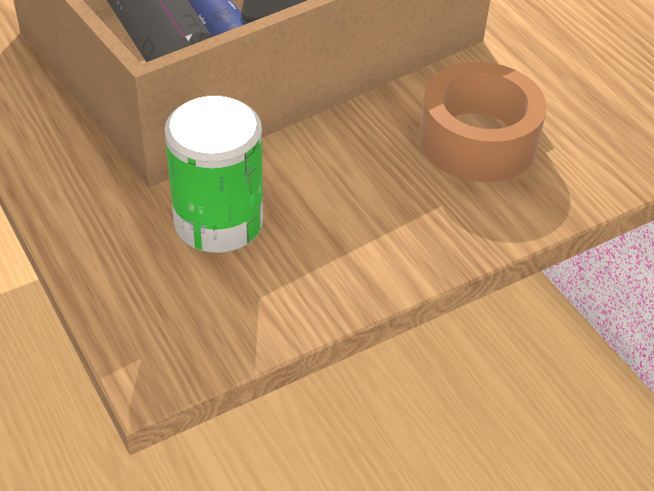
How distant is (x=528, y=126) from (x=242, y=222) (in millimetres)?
263

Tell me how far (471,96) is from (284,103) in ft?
0.568

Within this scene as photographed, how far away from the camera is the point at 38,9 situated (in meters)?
0.994

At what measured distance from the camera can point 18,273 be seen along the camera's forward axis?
1696mm

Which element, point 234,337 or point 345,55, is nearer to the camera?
point 234,337

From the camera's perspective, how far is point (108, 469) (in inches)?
57.89

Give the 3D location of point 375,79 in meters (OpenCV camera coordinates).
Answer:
(0.046, -0.156, 1.033)

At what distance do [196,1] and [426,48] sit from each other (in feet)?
0.730

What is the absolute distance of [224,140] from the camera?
0.823m

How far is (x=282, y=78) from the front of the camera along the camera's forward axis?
0.955 meters

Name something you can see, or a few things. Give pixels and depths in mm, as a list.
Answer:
- can (215,173): 822 mm

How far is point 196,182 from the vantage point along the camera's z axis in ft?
2.729

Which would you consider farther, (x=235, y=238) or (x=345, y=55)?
(x=345, y=55)

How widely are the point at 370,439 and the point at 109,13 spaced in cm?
70.9

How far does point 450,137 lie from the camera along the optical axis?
93.7 centimetres

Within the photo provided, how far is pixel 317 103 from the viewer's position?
1004 millimetres

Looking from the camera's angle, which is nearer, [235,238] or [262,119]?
[235,238]

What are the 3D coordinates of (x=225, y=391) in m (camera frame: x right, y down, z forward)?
(-0.075, 0.107, 0.804)
